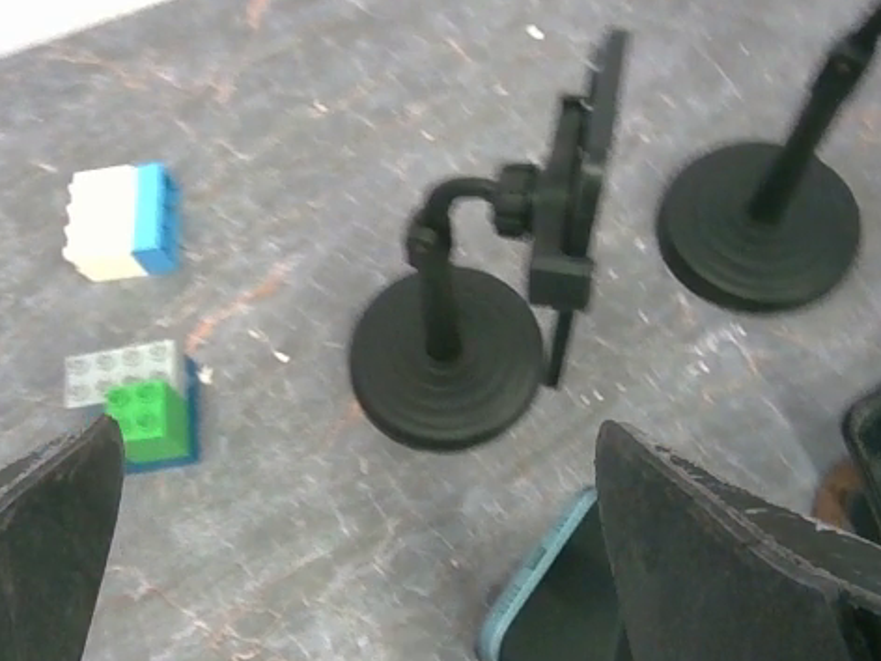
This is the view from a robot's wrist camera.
Determine the left-right offset of the phone stand near (448, 365) from the fingertips. Answer in centimetres.
=> Right by 4.7 centimetres.
what's the forward distance to the black round-base stand near (762, 264) from the fingertips along the approach axis
Answer in centimetres.
=> 23.7 centimetres.
Do you need to move left to be aligned with the black round-base stand near (762, 264)? (yes/no)
=> No.
How much more forward travel do the fingers need to be level with the phone stand near (448, 365) (centimetres)?
=> 19.6 centimetres.
